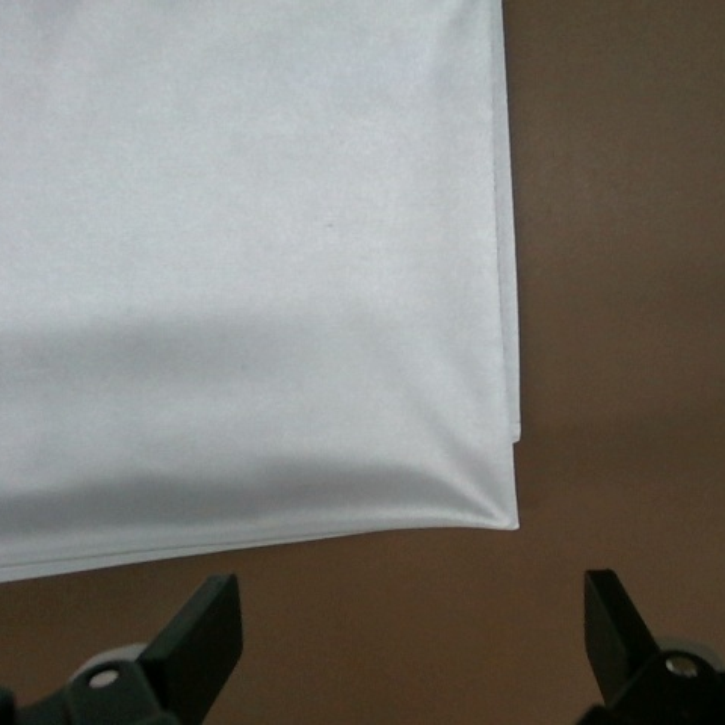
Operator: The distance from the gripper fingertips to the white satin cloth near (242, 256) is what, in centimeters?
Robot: 17.3 cm
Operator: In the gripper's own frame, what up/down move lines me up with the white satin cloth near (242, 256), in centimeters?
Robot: up: 9.7 cm
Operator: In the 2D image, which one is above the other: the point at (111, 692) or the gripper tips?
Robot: the gripper tips
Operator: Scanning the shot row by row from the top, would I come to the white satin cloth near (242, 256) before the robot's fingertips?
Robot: yes
